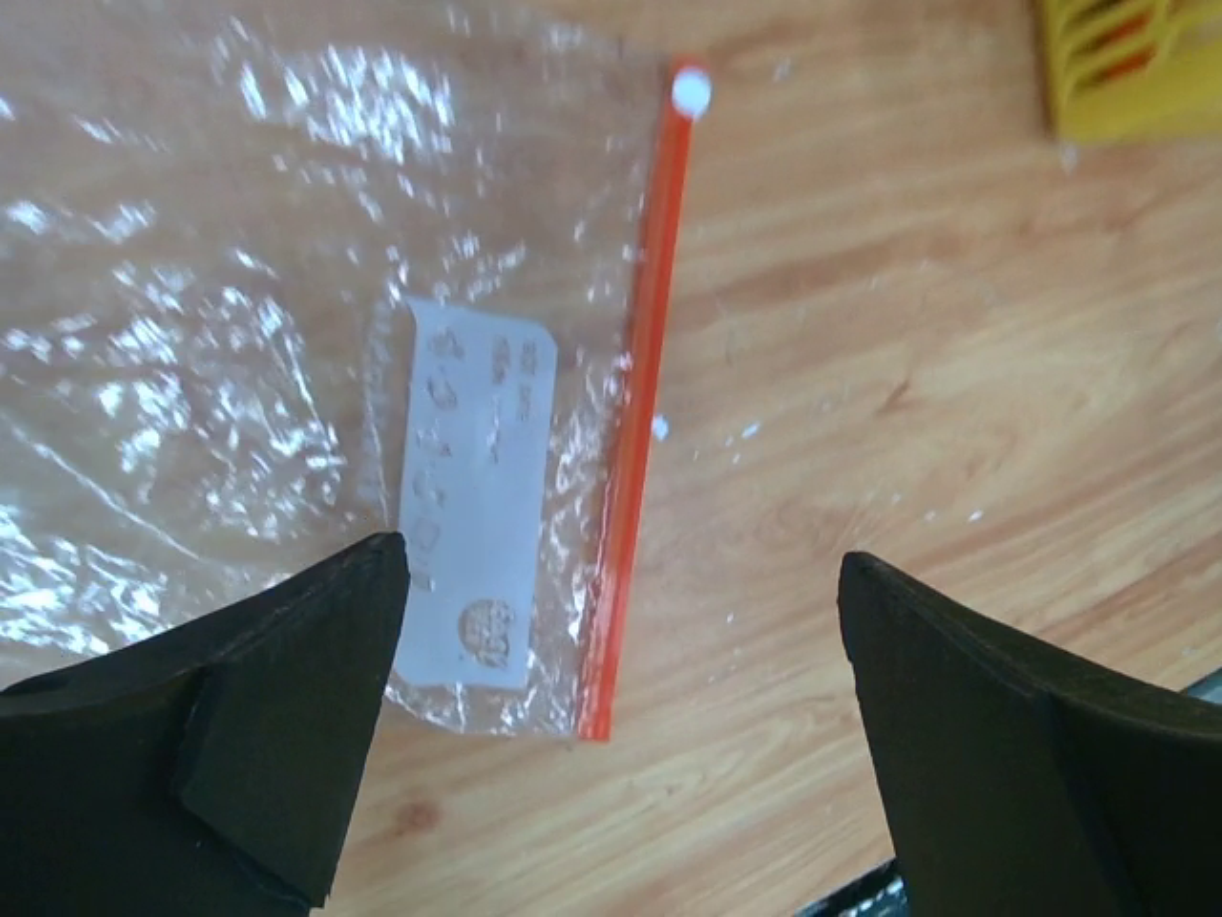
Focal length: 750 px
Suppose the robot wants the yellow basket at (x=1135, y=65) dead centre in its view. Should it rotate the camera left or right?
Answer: Right.
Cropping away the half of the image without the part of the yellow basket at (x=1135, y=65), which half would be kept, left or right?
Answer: Right.
